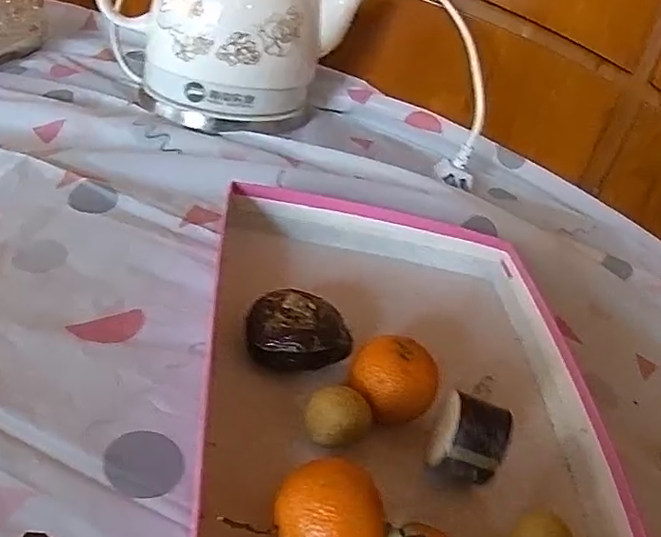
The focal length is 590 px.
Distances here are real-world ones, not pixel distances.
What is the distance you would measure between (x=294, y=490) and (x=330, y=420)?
0.167 feet

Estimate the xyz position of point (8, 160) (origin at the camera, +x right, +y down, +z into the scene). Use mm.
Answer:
(-207, -81, 343)

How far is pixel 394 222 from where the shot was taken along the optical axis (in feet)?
1.191

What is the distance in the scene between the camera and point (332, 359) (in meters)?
0.259

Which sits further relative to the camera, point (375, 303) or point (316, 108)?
point (316, 108)

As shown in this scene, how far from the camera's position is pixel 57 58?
53.9cm

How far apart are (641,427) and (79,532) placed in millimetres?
329

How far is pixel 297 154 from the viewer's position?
44.4cm

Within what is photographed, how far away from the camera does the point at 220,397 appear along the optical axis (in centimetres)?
23.8

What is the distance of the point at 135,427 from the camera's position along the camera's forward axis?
0.214 metres

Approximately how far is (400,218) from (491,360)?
4.08 inches

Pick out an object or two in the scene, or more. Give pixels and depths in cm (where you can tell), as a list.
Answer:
- white kettle (228, 28): 42.4 cm
- dark avocado (297, 329): 25.1 cm
- pink-rimmed tray (218, 389)

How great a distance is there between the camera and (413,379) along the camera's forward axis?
0.782 feet

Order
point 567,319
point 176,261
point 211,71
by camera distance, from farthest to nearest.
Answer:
point 211,71
point 567,319
point 176,261

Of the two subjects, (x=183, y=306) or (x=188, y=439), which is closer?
(x=188, y=439)

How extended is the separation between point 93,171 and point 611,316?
0.393m

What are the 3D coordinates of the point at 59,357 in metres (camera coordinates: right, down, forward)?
(-0.117, 0.036, 0.232)

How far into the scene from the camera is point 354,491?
175 mm
